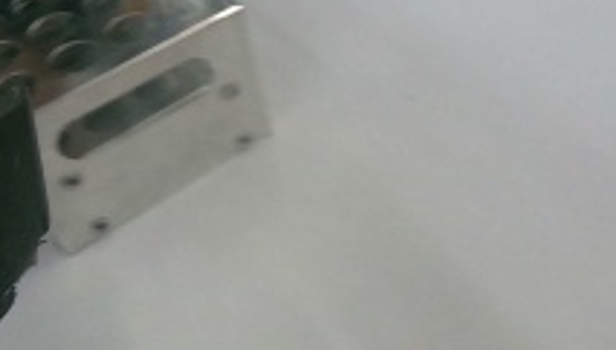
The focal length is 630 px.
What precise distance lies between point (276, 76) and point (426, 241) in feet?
0.383

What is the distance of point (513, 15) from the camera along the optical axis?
31.6cm

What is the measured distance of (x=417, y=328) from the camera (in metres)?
0.224

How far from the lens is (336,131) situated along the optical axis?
11.16 inches

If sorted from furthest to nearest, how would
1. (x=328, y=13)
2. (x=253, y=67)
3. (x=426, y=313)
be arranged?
(x=328, y=13), (x=253, y=67), (x=426, y=313)

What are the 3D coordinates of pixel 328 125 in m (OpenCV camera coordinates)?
(0.009, -0.023, 0.287)

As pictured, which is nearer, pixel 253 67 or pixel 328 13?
pixel 253 67

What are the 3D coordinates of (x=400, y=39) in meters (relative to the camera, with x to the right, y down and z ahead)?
(0.047, -0.070, 0.316)

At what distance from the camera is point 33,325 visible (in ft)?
0.802

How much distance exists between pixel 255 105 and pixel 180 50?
0.163ft

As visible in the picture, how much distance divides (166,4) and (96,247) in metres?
0.104

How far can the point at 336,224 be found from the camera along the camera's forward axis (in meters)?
0.254

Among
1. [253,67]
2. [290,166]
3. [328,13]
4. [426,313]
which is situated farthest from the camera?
[328,13]

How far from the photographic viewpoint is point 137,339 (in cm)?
23.5

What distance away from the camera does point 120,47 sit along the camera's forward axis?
224mm

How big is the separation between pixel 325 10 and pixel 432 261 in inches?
6.36

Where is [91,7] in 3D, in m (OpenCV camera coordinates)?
(-0.086, -0.066, 0.243)

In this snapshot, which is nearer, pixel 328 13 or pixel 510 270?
pixel 510 270

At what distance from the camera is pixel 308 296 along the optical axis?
23.7 centimetres

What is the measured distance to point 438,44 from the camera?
0.310 m

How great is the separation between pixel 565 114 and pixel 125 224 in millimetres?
195

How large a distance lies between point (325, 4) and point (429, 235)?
0.156 meters

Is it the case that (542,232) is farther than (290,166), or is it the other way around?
(290,166)
